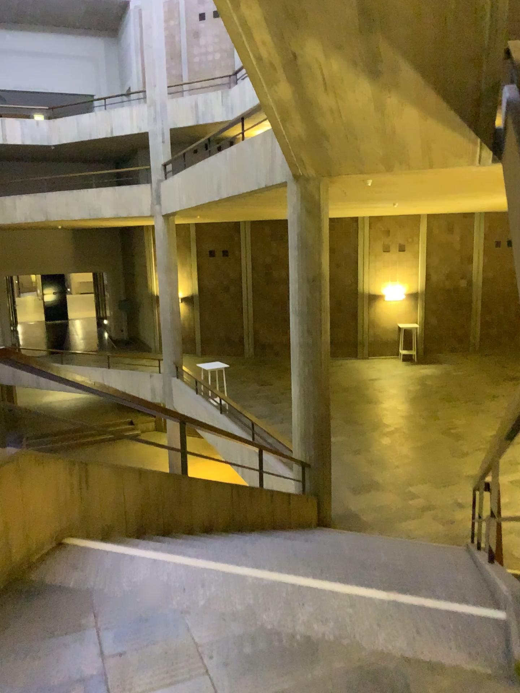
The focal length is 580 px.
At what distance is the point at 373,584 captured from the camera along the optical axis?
2.30 metres

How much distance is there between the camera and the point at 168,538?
3225mm

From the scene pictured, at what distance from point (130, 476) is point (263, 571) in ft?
3.98

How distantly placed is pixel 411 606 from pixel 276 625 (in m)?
0.52

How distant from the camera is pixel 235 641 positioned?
6.46ft

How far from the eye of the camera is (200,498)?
4254 millimetres

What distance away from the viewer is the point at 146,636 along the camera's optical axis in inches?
79.0

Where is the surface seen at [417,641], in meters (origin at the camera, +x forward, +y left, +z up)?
(1.94, -0.53, -1.02)

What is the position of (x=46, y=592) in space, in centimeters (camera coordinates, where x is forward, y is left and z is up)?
(229, 84, -101)

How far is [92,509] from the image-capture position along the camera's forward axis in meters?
2.96

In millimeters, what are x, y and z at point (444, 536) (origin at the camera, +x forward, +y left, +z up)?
(4508, -1449, -1542)

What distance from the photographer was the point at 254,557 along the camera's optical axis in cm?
279

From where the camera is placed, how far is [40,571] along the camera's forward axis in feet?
8.00

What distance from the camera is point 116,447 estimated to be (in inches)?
130
